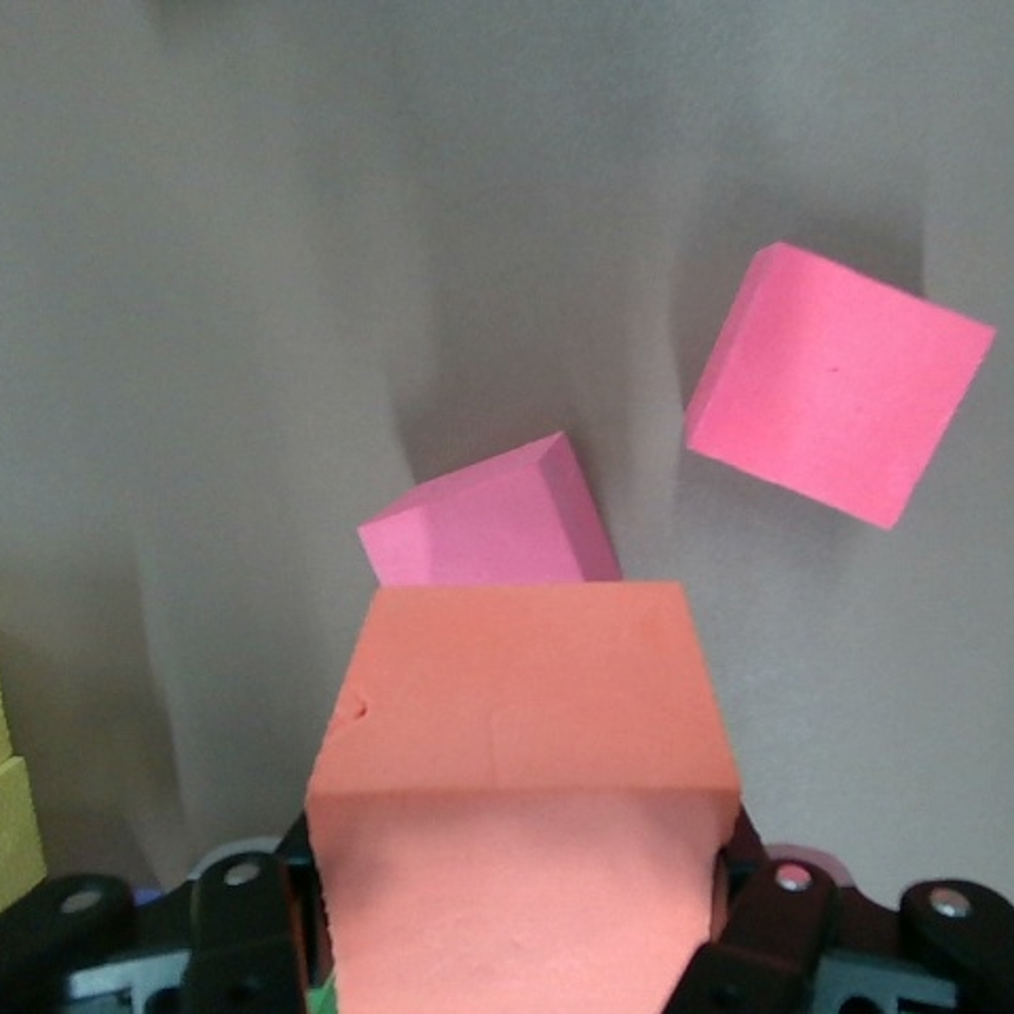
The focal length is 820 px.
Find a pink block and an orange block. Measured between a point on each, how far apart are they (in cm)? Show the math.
Pink block: at (837, 379), depth ~ 21.8 cm
Orange block: at (527, 782), depth ~ 11.5 cm
Offset across the image ~ 10.6 cm
Depth offset = 21.8 - 11.5 = 10.3 cm
Distance = sqrt(offset across the image**2 + depth offset**2) = sqrt(10.6**2 + 10.3**2) = 14.8 cm
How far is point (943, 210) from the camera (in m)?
0.259
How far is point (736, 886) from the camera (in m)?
0.119
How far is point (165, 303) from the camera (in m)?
0.293
